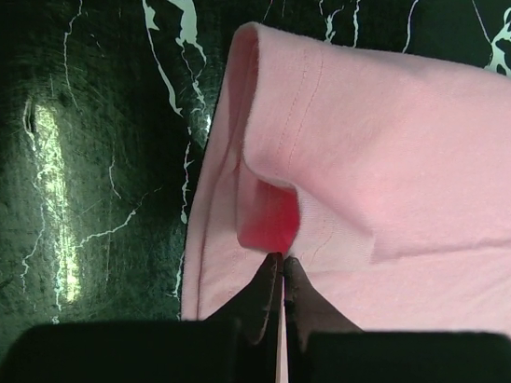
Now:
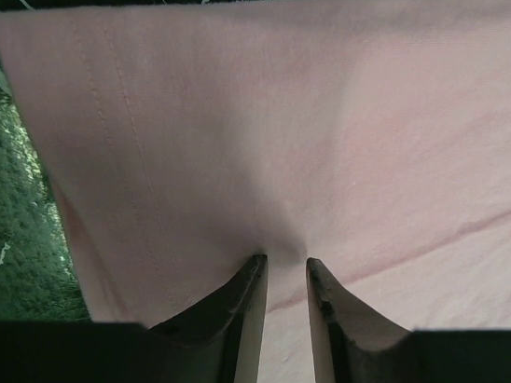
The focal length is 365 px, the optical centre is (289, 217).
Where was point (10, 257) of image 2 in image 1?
[132, 221]
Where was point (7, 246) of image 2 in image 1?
[133, 212]
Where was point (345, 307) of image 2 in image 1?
on the gripper
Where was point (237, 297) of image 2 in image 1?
on the gripper
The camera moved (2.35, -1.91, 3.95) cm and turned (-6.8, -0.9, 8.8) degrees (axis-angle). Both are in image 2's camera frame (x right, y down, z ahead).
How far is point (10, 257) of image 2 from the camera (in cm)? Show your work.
In image 1: (132, 221)
Lens distortion: small
With the camera's turn undone = (132, 221) rotated by (6.8, 0.9, -8.8) degrees = (138, 201)
Disparity in x = 138 − 10 = 128 px
Pixels from centre = 138 − 289 = -151 px
Depth = (focal length × move right − pixels from centre × move ahead) / disparity = (365 × 2.35 − (-151) × 3.95) / 128 = (857.75 − (-596.45)) / 128 = 1454.2 / 128 = 11.4 cm
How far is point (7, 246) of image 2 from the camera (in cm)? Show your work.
In image 1: (133, 212)
Lens distortion: small
With the camera's turn undone = (133, 212) rotated by (6.8, 0.9, -8.8) degrees = (137, 192)
Disparity in x = 137 − 7 = 130 px
Pixels from centre = 137 − 289 = -152 px
Depth = (focal length × move right − pixels from centre × move ahead) / disparity = (365 × 2.35 − (-152) × 3.95) / 130 = (857.75 − (-600.4)) / 130 = 1458.15 / 130 = 11.2 cm
